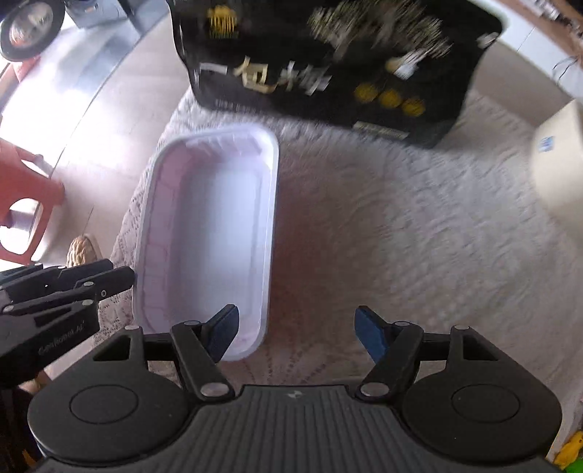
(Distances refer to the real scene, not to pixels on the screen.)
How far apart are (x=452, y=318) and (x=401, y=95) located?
19.4 centimetres

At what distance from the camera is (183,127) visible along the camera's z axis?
244 millimetres

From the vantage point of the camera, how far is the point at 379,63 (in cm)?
15.5

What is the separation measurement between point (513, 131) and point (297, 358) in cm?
36.1

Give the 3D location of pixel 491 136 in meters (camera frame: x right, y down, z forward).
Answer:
(0.225, -0.126, 0.233)

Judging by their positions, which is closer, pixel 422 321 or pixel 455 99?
pixel 455 99

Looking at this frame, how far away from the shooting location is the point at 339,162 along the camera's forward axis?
0.233m

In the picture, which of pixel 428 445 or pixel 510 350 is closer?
pixel 428 445

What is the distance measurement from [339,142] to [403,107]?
0.232 feet

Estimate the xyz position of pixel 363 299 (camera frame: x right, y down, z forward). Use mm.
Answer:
(56, 44, 215)

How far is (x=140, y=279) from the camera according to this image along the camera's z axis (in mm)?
191

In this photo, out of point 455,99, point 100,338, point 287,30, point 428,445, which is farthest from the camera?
point 100,338

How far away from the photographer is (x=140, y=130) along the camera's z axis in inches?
28.08

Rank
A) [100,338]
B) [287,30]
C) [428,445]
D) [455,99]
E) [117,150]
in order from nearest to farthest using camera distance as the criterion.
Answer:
[428,445] < [287,30] < [455,99] < [100,338] < [117,150]

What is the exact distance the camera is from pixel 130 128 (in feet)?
2.356

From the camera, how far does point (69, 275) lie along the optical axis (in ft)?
0.477

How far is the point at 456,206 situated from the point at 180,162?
0.260 meters

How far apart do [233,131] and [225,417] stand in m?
0.209

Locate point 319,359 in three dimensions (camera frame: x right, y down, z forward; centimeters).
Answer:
(1.9, 9.3, 20.9)

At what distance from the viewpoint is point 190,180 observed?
0.769 feet

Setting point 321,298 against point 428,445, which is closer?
point 428,445

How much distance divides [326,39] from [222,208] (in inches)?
6.35

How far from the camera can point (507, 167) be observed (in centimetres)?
22.7
